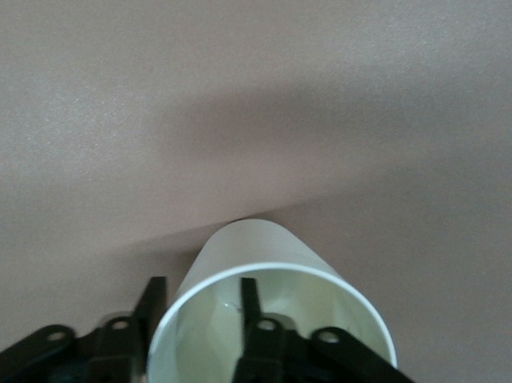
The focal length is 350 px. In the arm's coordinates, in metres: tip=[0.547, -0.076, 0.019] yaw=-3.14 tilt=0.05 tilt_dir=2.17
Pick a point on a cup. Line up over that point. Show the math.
Cup: at (195, 350)
Where the gripper would land: (202, 296)
Gap right in the image ≈ -0.003 m
Gap up in the image ≈ -0.014 m
Image right, in the arm's axes = (cos(yaw), sin(yaw)) = (cos(-3.14), sin(-3.14)) = (-1.000, -0.002)
Image up, in the arm's axes = (-sin(yaw), cos(yaw)) = (0.002, -1.000)
Move = gap right × image right + gap up × image up = -0.003 × (-1.000, -0.002) + (-0.014) × (0.002, -1.000) = (0.003, 0.014) m
Goal = tip + move = (0.547, -0.076) + (0.003, 0.014) = (0.550, -0.062) m
Length of the move = √(0.003² + 0.014²) = 0.014 m
Lined up already (within 0.02 m)? 0.014 < 0.02, so yes
